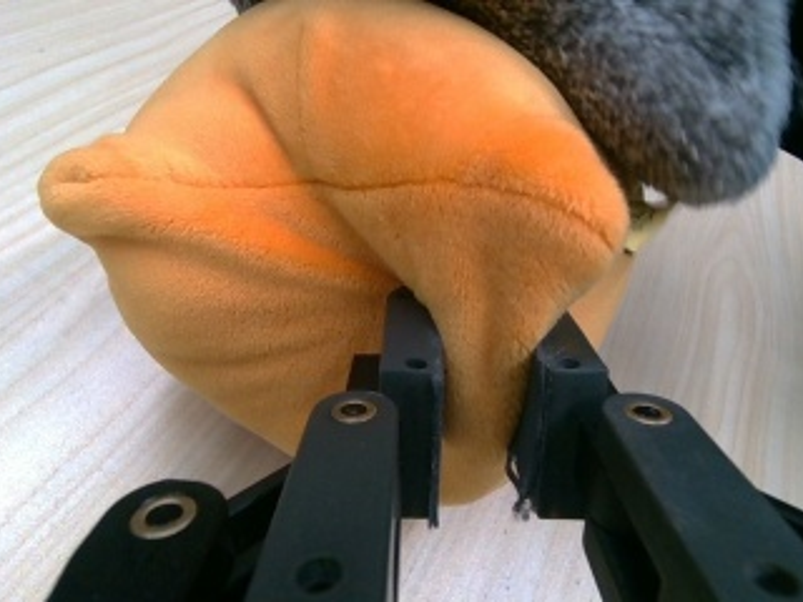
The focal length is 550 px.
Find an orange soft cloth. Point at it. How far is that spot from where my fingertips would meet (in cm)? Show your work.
Where the fingertips would meet: pixel (467, 337), depth ~ 11.4 cm
Orange soft cloth: pixel (357, 156), depth ~ 8.7 cm
Ahead = object depth - fingertip depth = 8.7 - 11.4 = -2.7 cm
Right of the fingertips ~ -2.0 cm
Down from the fingertips ~ -3.1 cm
Straight-line distance = sqrt(ahead**2 + right**2 + down**2) = sqrt((-2.7)**2 + (-2.0)**2 + (-3.1)**2) = 4.6 cm
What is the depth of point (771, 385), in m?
0.230
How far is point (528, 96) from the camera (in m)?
0.081
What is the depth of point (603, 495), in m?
0.074
